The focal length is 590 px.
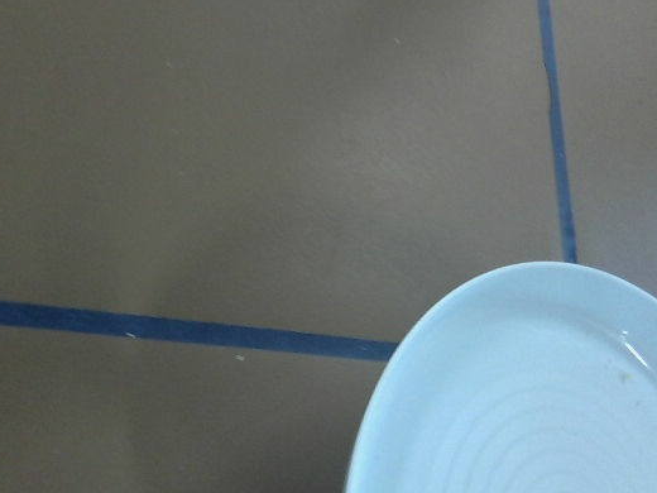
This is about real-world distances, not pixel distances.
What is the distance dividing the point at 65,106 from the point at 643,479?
0.28 m

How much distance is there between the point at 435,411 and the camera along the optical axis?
0.20m

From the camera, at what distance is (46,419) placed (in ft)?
0.73

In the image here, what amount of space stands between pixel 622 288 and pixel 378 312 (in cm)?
10.9

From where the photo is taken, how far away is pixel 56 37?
27.2 cm

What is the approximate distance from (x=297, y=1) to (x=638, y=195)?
242 millimetres

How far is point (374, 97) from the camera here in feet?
1.07

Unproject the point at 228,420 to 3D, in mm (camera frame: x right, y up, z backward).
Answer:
(-43, -74, -248)

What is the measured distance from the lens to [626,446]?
22.1 centimetres

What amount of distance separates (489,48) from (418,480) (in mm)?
278

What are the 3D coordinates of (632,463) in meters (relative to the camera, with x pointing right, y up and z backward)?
(0.111, -0.080, -0.220)

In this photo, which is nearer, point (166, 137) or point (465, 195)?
point (166, 137)

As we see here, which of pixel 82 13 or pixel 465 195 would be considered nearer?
pixel 82 13

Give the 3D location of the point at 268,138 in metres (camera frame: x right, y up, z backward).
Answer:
(-0.030, 0.055, -0.296)

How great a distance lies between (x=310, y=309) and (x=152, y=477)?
9.9 cm

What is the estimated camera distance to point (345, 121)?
0.32 meters

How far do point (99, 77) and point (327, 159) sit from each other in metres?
0.12

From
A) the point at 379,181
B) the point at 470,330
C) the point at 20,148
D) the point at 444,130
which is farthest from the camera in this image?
the point at 444,130

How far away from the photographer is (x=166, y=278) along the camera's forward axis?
257 millimetres

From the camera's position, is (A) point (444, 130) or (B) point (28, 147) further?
(A) point (444, 130)

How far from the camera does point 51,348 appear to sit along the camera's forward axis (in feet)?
0.76

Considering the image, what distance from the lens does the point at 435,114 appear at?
33.9cm

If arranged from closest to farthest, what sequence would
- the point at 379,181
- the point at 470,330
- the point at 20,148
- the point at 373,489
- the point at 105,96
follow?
1. the point at 373,489
2. the point at 470,330
3. the point at 20,148
4. the point at 105,96
5. the point at 379,181
